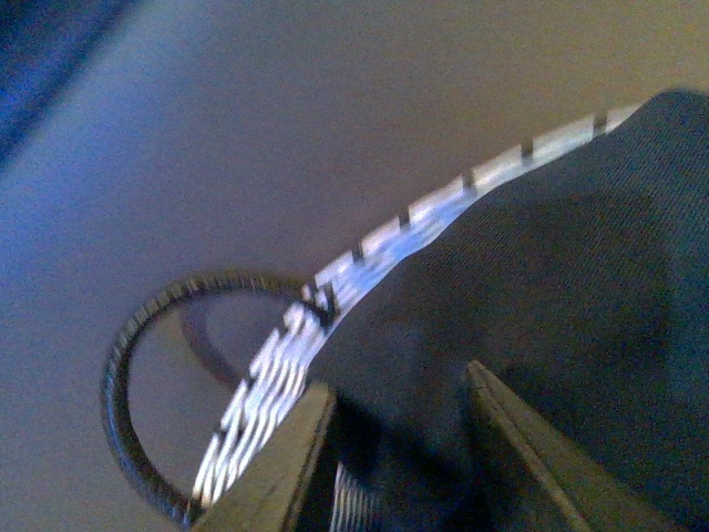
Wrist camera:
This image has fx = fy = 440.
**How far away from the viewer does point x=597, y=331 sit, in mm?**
About 105 mm

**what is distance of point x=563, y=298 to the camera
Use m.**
About 0.108 m

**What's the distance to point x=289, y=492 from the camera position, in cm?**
About 6.3 cm

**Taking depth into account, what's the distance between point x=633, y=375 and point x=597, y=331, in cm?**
About 1.3 cm

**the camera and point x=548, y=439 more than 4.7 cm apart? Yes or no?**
Yes

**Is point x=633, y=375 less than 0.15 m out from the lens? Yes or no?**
Yes

